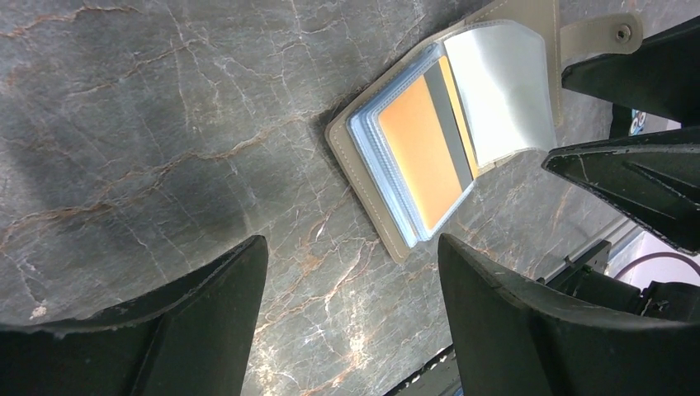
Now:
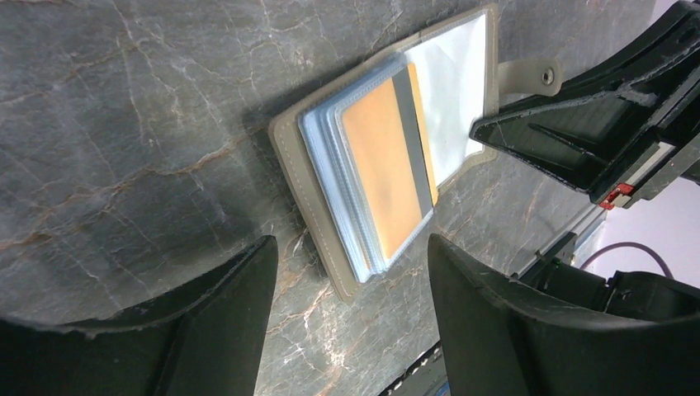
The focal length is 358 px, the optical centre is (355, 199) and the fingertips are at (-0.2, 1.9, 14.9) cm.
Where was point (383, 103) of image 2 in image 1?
[417, 100]
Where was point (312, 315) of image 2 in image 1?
[333, 299]
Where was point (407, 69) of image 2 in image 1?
[438, 64]
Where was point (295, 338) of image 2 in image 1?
[316, 320]
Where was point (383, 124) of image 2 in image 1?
[418, 118]
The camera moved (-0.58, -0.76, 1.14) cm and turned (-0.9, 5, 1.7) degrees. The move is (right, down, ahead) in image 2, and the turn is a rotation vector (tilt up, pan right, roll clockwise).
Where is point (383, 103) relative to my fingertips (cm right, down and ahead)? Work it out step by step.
Same point in image 1: (417, 100)
Lens distortion: small
Corrected for the turn = (417, 100) rotated by (0.9, -5, -1.7) degrees = (382, 94)
Disparity in y = 94 - 103 = -9 px, too small to triangulate
Depth by eye ≈ 15.7 cm
Right of the camera = (x - centre x) · depth / focal length = (383 - 355) · 15.7 / 358 = 1.2 cm
Down from the camera = (y - centre y) · depth / focal length = (103 - 199) · 15.7 / 358 = -4.2 cm
From the fingertips = (right, down, depth) - fingertips = (1.2, -4.2, 15.7) - (-0.2, 1.9, 14.9) = (1.4, -6.1, 0.8) cm
Between the fingers? no
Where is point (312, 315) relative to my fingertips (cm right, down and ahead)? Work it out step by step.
Same point in image 1: (333, 299)
Lens distortion: small
Corrected for the turn = (333, 299) rotated by (0.9, -5, -1.7) degrees = (304, 295)
Disparity in y = 295 - 315 = -20 px
Pixels from centre = 295 - 199 = 96 px
Depth = (focal length · move down - pixels from centre · move ahead) / disparity = (358 · (-0.76) - 96 · 1.14) / (-20) = (-272.08 - 109.44) / (-20) = -381.52 / (-20) = 19.1 cm
Right of the camera = (x - centre x) · depth / focal length = (312 - 355) · 19.1 / 358 = -2.3 cm
Down from the camera = (y - centre y) · depth / focal length = (315 - 199) · 19.1 / 358 = 6.2 cm
From the fingertips = (right, down, depth) - fingertips = (-2.3, 6.2, 19.1) - (-0.2, 1.9, 14.9) = (-2.1, 4.3, 4.2) cm
Between the fingers? no
